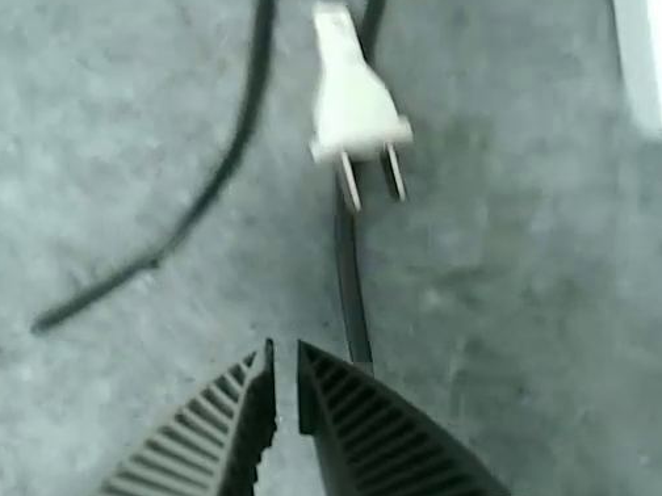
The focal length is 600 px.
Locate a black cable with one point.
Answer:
(346, 257)

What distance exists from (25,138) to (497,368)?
13.1cm

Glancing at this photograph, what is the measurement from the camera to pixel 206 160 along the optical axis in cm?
14.9

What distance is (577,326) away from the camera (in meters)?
0.148

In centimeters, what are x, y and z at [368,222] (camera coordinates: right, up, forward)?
(0.9, 0.6, 14.8)

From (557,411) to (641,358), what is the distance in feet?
0.079

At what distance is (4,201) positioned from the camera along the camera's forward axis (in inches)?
5.91

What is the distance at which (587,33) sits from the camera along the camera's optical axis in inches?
5.67

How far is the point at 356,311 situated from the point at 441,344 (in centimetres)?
2.3

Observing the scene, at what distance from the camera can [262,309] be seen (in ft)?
0.494

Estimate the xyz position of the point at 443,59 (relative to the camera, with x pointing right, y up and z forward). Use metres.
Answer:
(0.027, 0.046, 0.145)

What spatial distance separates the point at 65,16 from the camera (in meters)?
0.147

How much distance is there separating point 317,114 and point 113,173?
0.174 feet

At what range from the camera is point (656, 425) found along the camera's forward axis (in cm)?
14.9

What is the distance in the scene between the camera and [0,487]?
0.510 ft
